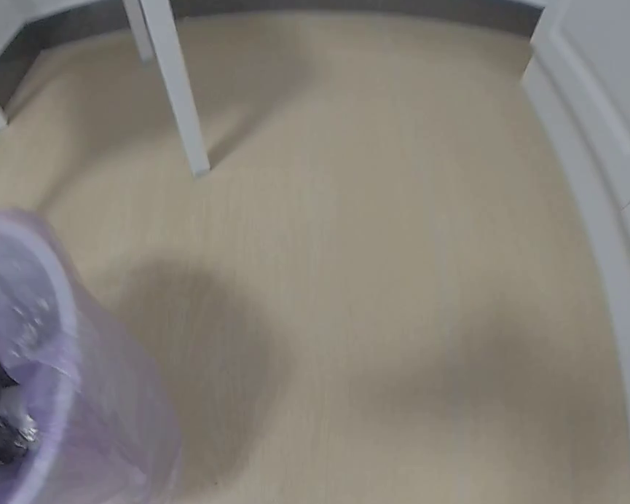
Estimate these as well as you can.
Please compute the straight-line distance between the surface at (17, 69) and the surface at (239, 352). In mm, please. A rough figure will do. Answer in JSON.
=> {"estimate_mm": 855}
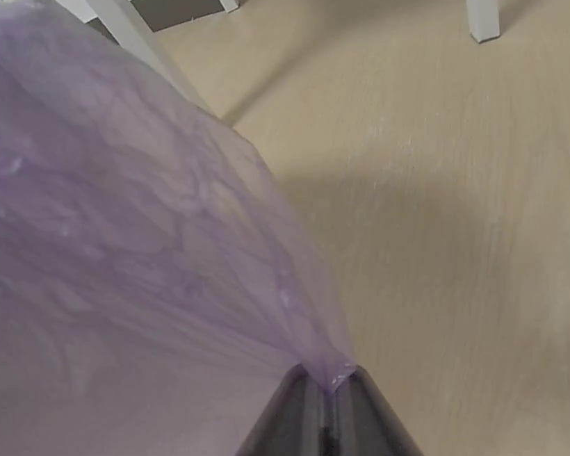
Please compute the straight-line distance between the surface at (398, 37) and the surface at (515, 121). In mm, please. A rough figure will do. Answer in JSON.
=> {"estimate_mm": 188}
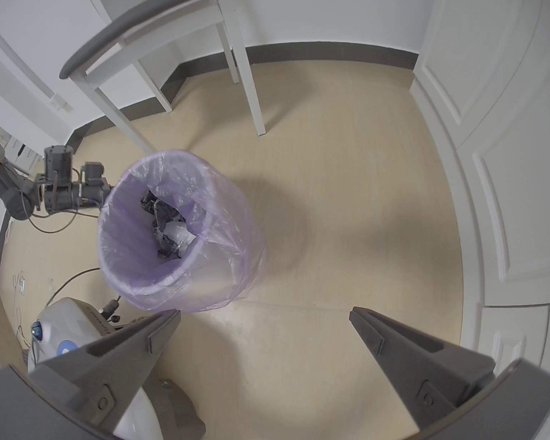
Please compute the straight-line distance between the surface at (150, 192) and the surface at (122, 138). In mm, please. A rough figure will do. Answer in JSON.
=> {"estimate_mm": 704}
